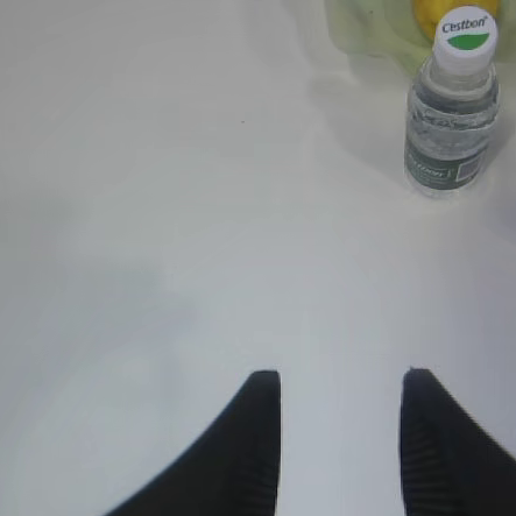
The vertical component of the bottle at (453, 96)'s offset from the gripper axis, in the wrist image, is 4.3 centimetres up.
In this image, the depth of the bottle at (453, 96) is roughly 32.8 centimetres.
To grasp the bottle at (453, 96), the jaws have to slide right.
